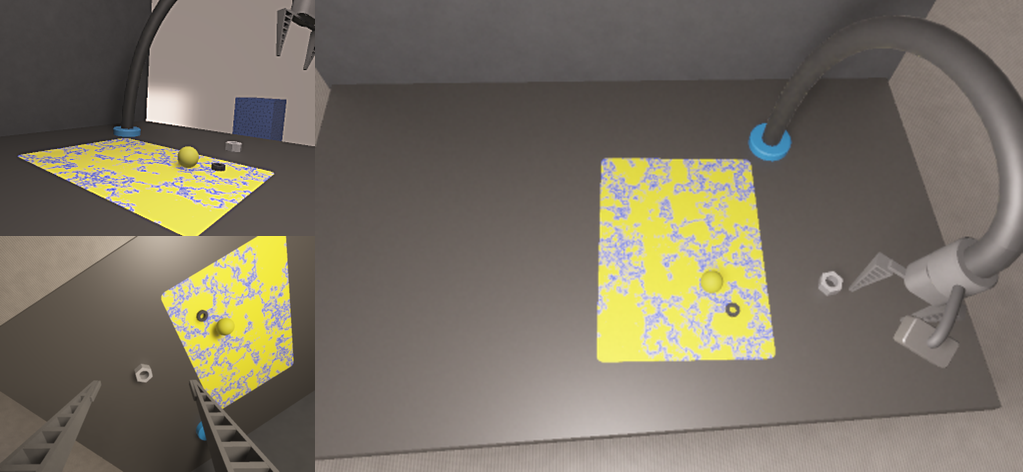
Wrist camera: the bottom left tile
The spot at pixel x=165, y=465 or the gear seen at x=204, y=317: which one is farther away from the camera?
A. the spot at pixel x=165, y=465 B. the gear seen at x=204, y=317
A. the spot at pixel x=165, y=465
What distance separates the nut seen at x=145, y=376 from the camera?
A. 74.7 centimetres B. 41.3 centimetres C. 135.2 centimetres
B. 41.3 centimetres
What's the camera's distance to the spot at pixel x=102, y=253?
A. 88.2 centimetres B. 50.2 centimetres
A. 88.2 centimetres
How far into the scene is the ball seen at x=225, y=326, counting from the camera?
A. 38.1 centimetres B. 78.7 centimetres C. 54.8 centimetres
A. 38.1 centimetres
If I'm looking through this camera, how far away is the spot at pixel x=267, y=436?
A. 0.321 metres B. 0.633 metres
B. 0.633 metres
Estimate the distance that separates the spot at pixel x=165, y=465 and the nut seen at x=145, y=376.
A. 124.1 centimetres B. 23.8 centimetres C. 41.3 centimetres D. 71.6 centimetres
C. 41.3 centimetres
